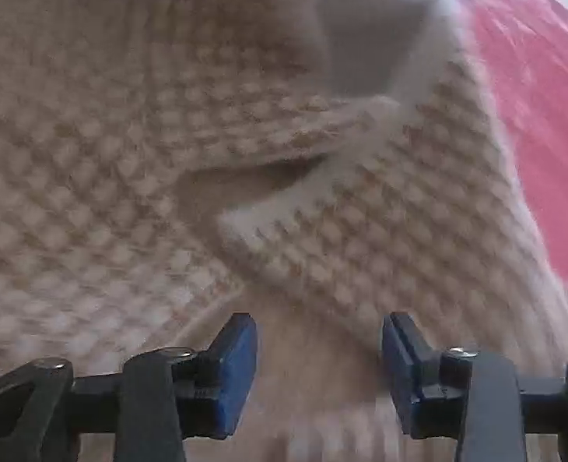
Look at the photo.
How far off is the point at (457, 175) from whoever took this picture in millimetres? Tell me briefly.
Close to 244 millimeters.
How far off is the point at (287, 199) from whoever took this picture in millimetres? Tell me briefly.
Close to 223 millimeters.
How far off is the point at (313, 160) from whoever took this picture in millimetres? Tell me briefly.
Close to 245 millimeters.
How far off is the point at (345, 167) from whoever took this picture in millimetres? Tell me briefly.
Close to 241 millimeters.
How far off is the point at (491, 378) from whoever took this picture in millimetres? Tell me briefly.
Close to 89 millimeters.
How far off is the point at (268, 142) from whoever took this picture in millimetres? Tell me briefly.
Close to 238 millimeters.
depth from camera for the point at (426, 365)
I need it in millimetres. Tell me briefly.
I'd estimate 104 millimeters.
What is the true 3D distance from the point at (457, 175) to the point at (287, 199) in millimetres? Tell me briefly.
78 millimeters or so.
